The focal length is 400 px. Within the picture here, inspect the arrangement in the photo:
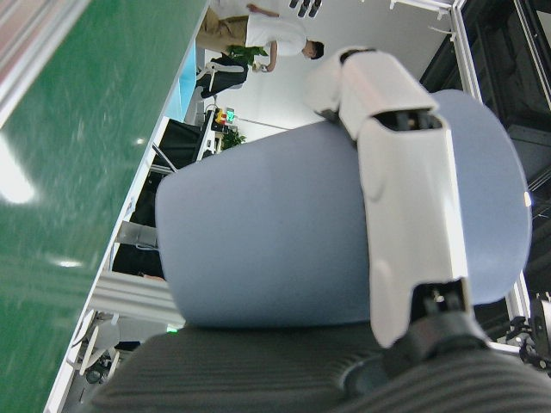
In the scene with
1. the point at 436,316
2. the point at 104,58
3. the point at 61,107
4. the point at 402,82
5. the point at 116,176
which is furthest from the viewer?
the point at 116,176

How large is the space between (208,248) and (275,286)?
2.1cm

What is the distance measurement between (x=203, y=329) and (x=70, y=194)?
0.968 ft

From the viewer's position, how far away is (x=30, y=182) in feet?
0.962

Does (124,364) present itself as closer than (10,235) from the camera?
Yes

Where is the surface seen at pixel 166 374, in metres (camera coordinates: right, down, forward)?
(-0.023, 0.035, 0.083)

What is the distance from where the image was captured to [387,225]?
0.085 m

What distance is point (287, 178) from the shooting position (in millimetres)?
108

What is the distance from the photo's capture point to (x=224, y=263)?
0.108 meters

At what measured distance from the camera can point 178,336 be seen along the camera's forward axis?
0.102 meters

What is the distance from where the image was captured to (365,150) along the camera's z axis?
0.092 m

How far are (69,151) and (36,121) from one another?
0.175 ft

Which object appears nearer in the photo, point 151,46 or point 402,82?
point 402,82

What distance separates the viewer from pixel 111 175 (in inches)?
17.39

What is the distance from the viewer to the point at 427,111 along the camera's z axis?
9.0 cm

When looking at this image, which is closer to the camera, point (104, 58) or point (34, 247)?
point (34, 247)

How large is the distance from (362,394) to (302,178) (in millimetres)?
55

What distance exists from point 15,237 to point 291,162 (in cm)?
26.4

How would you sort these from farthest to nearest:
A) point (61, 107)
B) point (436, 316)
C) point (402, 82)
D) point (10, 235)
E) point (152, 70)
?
point (152, 70) > point (61, 107) > point (10, 235) > point (402, 82) > point (436, 316)

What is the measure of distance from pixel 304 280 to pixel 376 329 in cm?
2.3

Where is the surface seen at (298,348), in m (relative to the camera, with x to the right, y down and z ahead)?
(0.005, 0.034, 0.097)

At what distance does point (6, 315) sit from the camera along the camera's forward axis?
29.1cm

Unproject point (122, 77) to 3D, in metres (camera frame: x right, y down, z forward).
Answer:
(-0.165, -0.141, 0.428)
